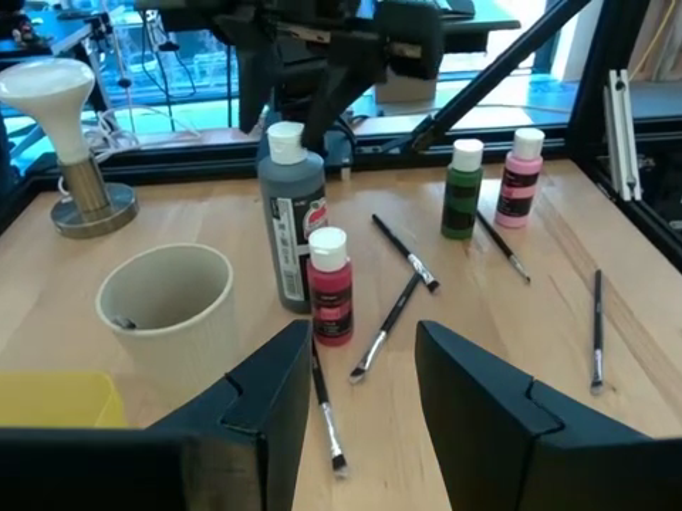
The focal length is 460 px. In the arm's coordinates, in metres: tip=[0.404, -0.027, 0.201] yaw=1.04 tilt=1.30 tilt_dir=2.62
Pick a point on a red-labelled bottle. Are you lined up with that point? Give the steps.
Red-labelled bottle: pixel (330, 271)
Going straight down, the gripper lands: below the image
Gap right in the image ≈ -0.008 m
Gap up in the image ≈ 0.187 m
Image right, in the arm's axes = (cos(yaw), sin(yaw)) = (cos(1.04), sin(1.04)) = (0.506, 0.862)
Image up, in the arm's axes = (-sin(yaw), cos(yaw)) = (-0.862, 0.506)
Move = gap right · image right + gap up · image up = -0.008 · (0.506, 0.862) + 0.187 · (-0.862, 0.506) = (-0.165, 0.088) m
Target = tip + move = (0.404, -0.027) + (-0.165, 0.088) = (0.239, 0.061) m
Distance to move = √((-0.165)² + 0.088²) = 0.187 m
Lined up (within 0.02 m)? 0.187 ≥ 0.02, so no
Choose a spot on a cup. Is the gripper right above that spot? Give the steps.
Cup: pixel (165, 295)
Going straight down, the gripper lands: below the image
Gap right in the image ≈ -0.125 m
Gap up in the image ≈ 0.171 m
Image right, in the arm's axes = (cos(yaw), sin(yaw)) = (cos(1.04), sin(1.04)) = (0.506, 0.862)
Image up, in the arm's axes = (-sin(yaw), cos(yaw)) = (-0.862, 0.506)
Move = gap right · image right + gap up · image up = -0.125 · (0.506, 0.862) + 0.171 · (-0.862, 0.506) = (-0.211, -0.021) m
Target = tip + move = (0.404, -0.027) + (-0.211, -0.021) = (0.193, -0.048) m
Distance to move = √((-0.211)² + (-0.021)²) = 0.212 m
Lined up (within 0.02 m)? 0.212 ≥ 0.02, so no
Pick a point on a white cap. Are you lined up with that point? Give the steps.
White cap: pixel (326, 239)
Going straight down, the gripper lands: below the image
Gap right in the image ≈ -0.010 m
Gap up in the image ≈ 0.196 m
Image right, in the arm's axes = (cos(yaw), sin(yaw)) = (cos(1.04), sin(1.04)) = (0.506, 0.862)
Image up, in the arm's axes = (-sin(yaw), cos(yaw)) = (-0.862, 0.506)
Move = gap right · image right + gap up · image up = -0.010 · (0.506, 0.862) + 0.196 · (-0.862, 0.506) = (-0.174, 0.091) m
Target = tip + move = (0.404, -0.027) + (-0.174, 0.091) = (0.230, 0.064) m
Distance to move = √((-0.174)² + 0.091²) = 0.196 m
Lined up (within 0.02 m)? 0.196 ≥ 0.02, so no
